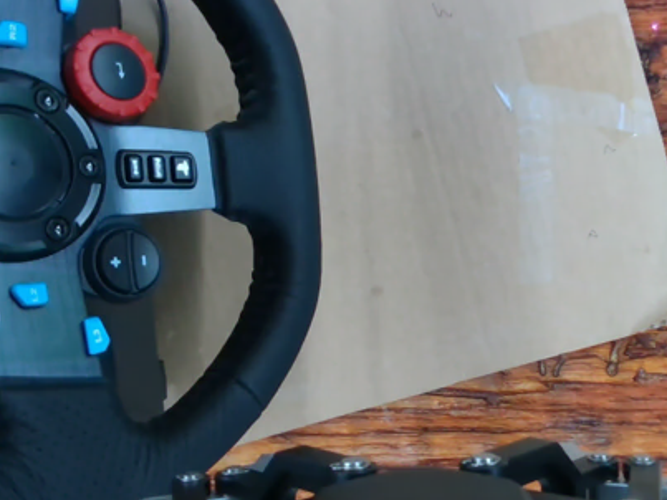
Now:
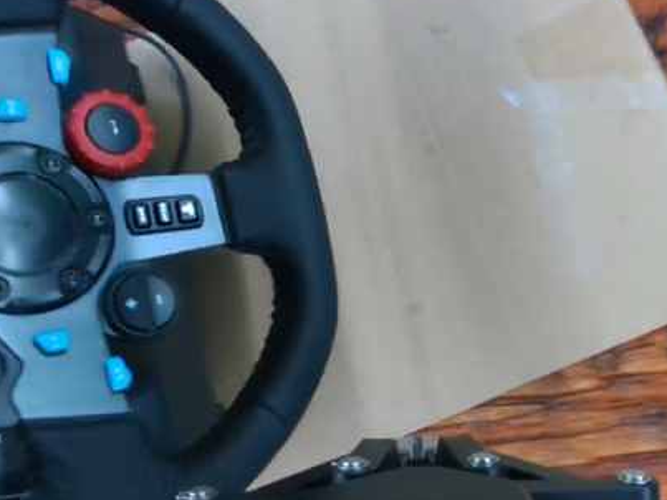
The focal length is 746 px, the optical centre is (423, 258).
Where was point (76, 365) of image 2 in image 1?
[53, 322]
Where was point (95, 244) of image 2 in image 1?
[85, 194]
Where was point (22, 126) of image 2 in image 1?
[20, 54]
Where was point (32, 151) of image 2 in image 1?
[29, 84]
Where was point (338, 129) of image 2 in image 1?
[325, 95]
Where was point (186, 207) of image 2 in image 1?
[181, 165]
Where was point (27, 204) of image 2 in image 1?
[17, 141]
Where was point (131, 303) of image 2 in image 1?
[116, 262]
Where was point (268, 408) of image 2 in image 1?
[243, 385]
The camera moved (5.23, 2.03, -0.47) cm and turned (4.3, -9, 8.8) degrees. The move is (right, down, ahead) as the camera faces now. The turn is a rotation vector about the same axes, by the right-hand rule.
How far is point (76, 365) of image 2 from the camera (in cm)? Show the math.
Same point in image 1: (53, 322)
Lens distortion: small
With the camera's turn undone = (53, 322) rotated by (-4.3, 9, -8.8) degrees = (203, 418)
Parallax in x = 203 - 76 = 127 px
Pixels from centre = 203 - 423 = -220 px
Depth = (focal length × move right - pixels from centre × move ahead) / parallax = (746 × 5.23 - (-220) × (-0.47)) / 127 = (3901.58 - 103.4) / 127 = 3798.18 / 127 = 29.9 cm
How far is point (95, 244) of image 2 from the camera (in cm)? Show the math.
Same point in image 1: (85, 194)
Lens distortion: small
With the camera's turn undone = (85, 194) rotated by (-4.3, 9, -8.8) degrees = (217, 293)
Parallax in x = 217 - 95 = 122 px
Pixels from centre = 217 - 423 = -206 px
Depth = (focal length × move right - pixels from centre × move ahead) / parallax = (746 × 5.23 - (-206) × (-0.47)) / 122 = (3901.58 - 96.82) / 122 = 3804.76 / 122 = 31.2 cm
